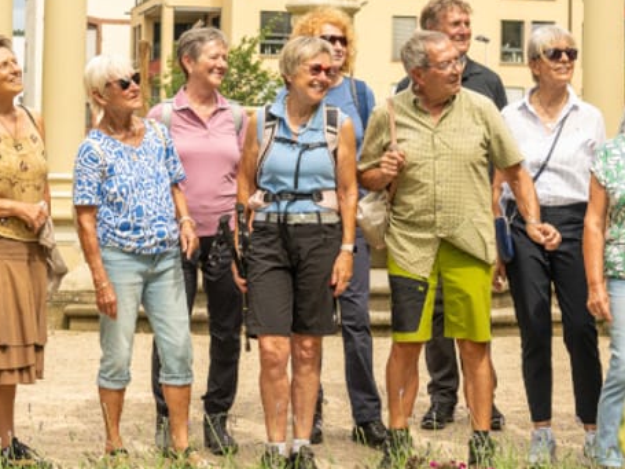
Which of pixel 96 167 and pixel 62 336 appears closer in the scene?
pixel 96 167

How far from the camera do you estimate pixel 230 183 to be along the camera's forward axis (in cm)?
766

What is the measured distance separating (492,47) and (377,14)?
433 cm

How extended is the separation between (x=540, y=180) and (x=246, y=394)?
2656mm

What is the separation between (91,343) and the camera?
12.0 meters

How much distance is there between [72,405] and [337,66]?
2.77 m

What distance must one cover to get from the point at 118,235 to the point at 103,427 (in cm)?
162

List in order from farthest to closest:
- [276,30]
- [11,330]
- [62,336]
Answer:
1. [276,30]
2. [62,336]
3. [11,330]

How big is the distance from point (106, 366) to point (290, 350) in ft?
2.52

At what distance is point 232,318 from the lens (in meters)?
7.72

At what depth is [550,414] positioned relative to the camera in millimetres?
7406

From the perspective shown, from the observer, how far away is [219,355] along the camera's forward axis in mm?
7804

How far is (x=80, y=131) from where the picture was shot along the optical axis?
515 inches

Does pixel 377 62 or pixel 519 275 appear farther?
pixel 377 62

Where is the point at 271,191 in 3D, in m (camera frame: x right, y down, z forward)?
(-0.17, -0.18, 7.10)

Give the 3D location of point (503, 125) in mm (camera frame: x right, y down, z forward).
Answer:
(797, -452, 7069)

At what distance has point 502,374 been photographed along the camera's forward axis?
10.6 metres

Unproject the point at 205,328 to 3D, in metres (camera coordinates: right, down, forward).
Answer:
(-0.78, 0.68, 12.62)

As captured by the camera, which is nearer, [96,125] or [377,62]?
[96,125]

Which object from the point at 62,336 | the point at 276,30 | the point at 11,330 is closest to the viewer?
the point at 11,330

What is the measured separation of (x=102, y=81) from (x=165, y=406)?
1559 mm

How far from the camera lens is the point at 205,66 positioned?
24.2 feet

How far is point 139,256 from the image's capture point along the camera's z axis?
7.16 metres
